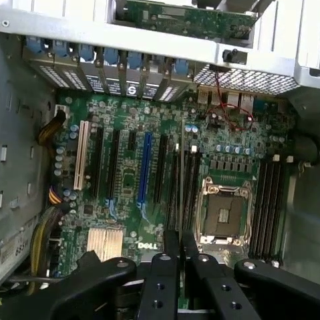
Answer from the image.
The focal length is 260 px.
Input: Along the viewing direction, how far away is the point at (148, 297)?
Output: 79 millimeters or so.
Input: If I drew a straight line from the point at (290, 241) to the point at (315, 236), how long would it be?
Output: 51 millimeters
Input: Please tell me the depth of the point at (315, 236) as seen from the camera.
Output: Roughly 325 millimeters.
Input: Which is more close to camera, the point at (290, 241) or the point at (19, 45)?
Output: It looks like the point at (19, 45) is nearer.
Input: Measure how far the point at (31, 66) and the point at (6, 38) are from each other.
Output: It comes to 50 millimeters.
